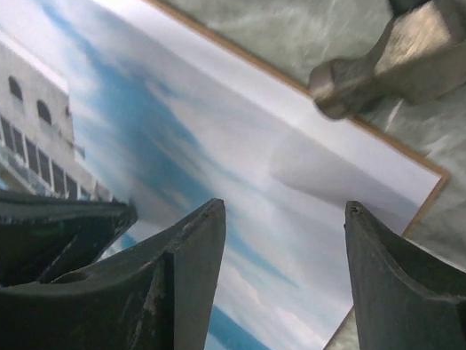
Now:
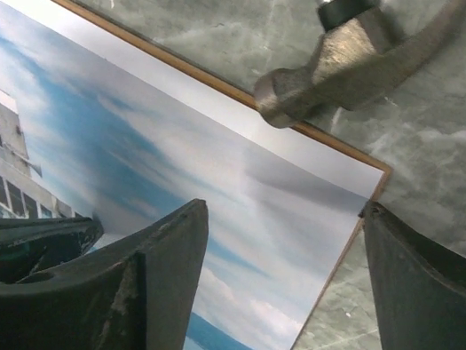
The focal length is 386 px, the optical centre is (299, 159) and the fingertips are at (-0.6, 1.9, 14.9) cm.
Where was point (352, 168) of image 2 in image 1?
[406, 170]
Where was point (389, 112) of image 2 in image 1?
[453, 111]
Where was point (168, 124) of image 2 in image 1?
[211, 112]
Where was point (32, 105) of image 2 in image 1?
[83, 86]
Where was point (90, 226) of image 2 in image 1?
[124, 211]
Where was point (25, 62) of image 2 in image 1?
[81, 43]
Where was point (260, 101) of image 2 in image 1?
[315, 90]
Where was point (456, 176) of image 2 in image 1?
out of view
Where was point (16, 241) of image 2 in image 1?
[51, 217]
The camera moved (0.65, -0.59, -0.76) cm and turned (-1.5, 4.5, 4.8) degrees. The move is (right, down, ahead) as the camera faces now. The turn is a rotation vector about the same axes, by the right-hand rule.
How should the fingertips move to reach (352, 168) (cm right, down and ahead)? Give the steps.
Match in image 1: (406, 170)
Lens distortion: small
Corrected for the turn = (406, 170) rotated by (1.5, -4.5, -4.8) degrees = (374, 152)
Parallax in x = 374 - 352 = 22 px
Pixels from centre = 374 - 299 = 75 px
Depth = (focal length * move right - pixels from centre * move ahead) / parallax = (386 * 0.65 - 75 * (-0.76)) / 22 = (250.9 - (-57)) / 22 = 307.9 / 22 = 14.0 cm
Right of the camera = (x - centre x) * depth / focal length = (352 - 299) * 14.0 / 386 = 1.9 cm
Down from the camera = (y - centre y) * depth / focal length = (168 - 159) * 14.0 / 386 = 0.3 cm
Offset = (right, down, depth) - fingertips = (1.9, 0.3, 14.0) - (-0.6, 1.9, 14.9) = (2.5, -1.6, -0.9) cm
Between the fingers? maybe
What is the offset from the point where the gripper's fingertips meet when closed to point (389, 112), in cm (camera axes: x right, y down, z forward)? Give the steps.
Match in image 1: (453, 111)
Lens distortion: small
Corrected for the turn = (453, 111) rotated by (1.5, -4.5, -4.8) degrees = (415, 91)
Parallax in x = 415 - 389 = 26 px
Pixels from centre = 415 - 299 = 116 px
Depth = (focal length * move right - pixels from centre * move ahead) / parallax = (386 * 0.65 - 116 * (-0.76)) / 26 = (250.9 - (-88.16)) / 26 = 339.06 / 26 = 13.0 cm
Right of the camera = (x - centre x) * depth / focal length = (389 - 299) * 13.0 / 386 = 3.0 cm
Down from the camera = (y - centre y) * depth / focal length = (112 - 159) * 13.0 / 386 = -1.6 cm
Offset = (right, down, depth) - fingertips = (3.0, -1.6, 13.0) - (-0.6, 1.9, 14.9) = (3.6, -3.5, -1.9) cm
Between the fingers? no
